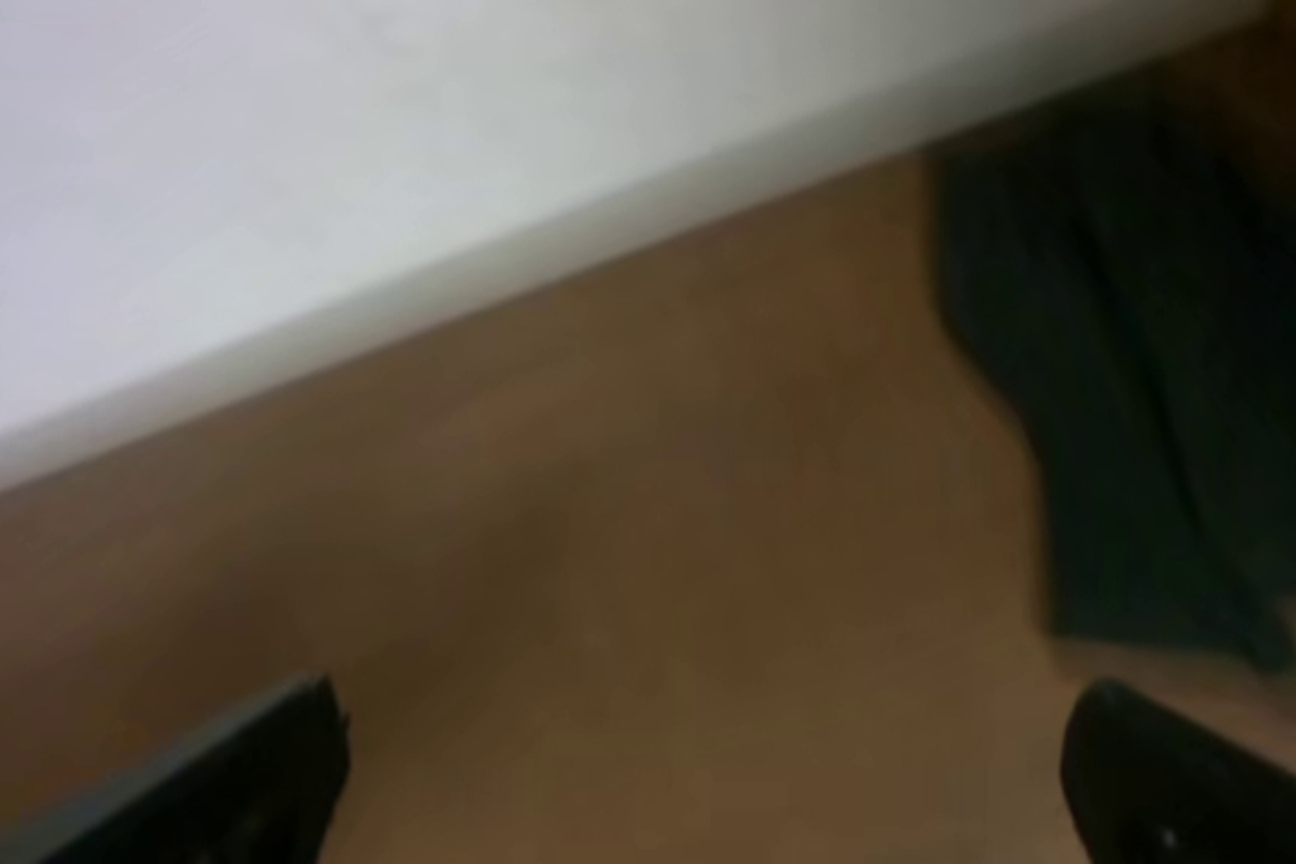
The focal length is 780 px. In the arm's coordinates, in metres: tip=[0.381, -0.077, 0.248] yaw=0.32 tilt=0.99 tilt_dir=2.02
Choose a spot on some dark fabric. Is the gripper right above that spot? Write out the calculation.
Dark fabric: pixel (1242, 394)
Going straight down, the gripper lands at: (824, 848)
Gap right in the picture ≈ 0.215 m
Gap up in the picture ≈ 0.191 m
Picture right, in the arm's axes = (cos(yaw), sin(yaw)) = (cos(0.32), sin(0.32)) = (0.949, 0.315)
Picture up, in the arm's axes = (-sin(yaw), cos(yaw)) = (-0.315, 0.949)
Move = gap right × picture right + gap up × picture up = 0.215 × (0.949, 0.315) + 0.191 × (-0.315, 0.949) = (0.144, 0.249) m
Target = tip + move = (0.381, -0.077) + (0.144, 0.249) = (0.525, 0.172) m
Length of the move = √(0.144² + 0.249²) = 0.288 m
Lined up (within 0.02 m)? 0.288 ≥ 0.02, so no
